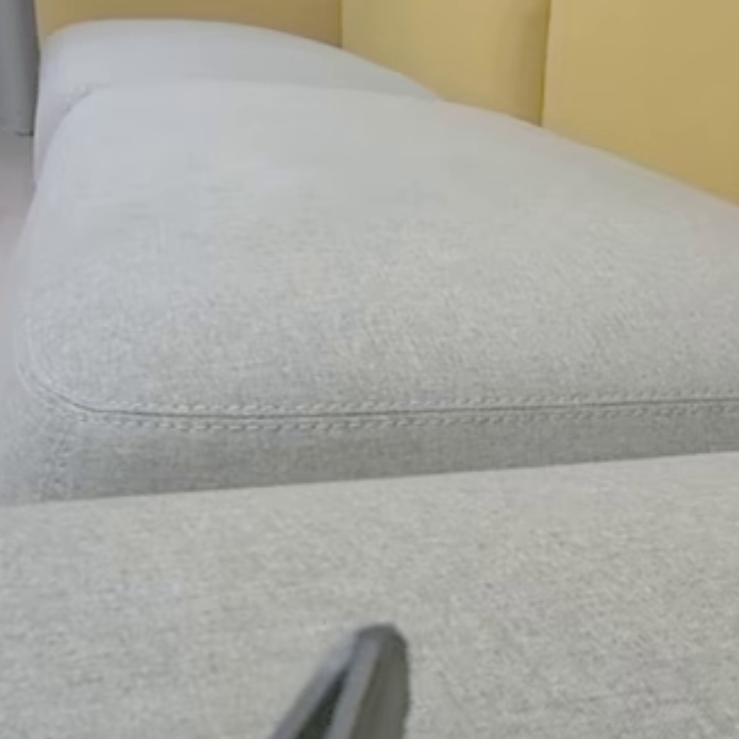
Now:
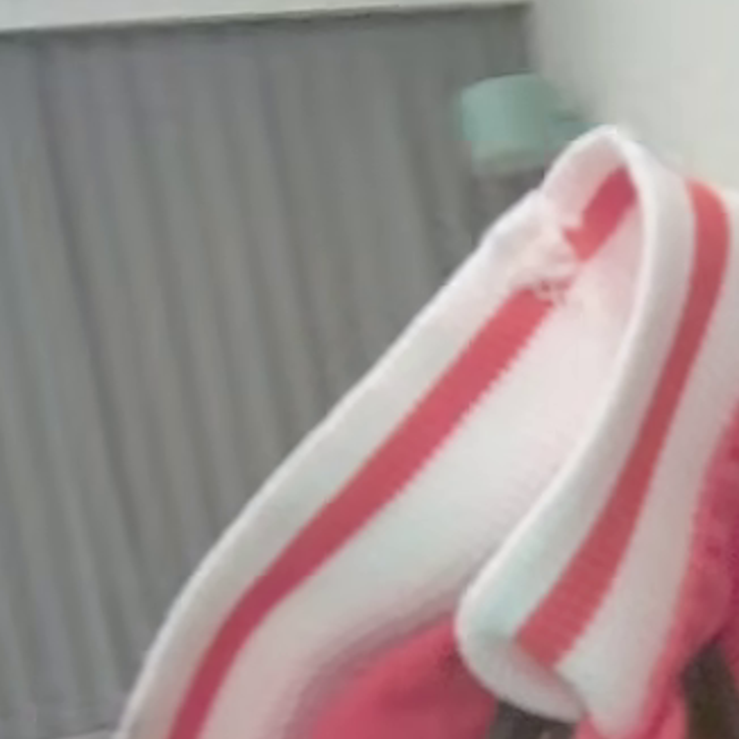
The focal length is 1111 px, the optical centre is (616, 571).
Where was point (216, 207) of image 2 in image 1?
out of view
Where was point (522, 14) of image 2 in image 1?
out of view
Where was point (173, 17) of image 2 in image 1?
out of view
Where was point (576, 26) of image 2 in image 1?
out of view
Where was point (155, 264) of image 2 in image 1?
out of view
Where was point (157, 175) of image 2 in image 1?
out of view
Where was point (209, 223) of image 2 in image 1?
out of view
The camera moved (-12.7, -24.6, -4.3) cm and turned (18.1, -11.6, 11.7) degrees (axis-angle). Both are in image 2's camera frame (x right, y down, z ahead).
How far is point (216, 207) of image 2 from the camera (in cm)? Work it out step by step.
Match in image 1: out of view, so can't triangulate
Depth by eye ~ 332.1 cm
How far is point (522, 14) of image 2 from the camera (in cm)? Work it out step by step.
Match in image 1: out of view, so can't triangulate
Depth by eye ~ 354.2 cm
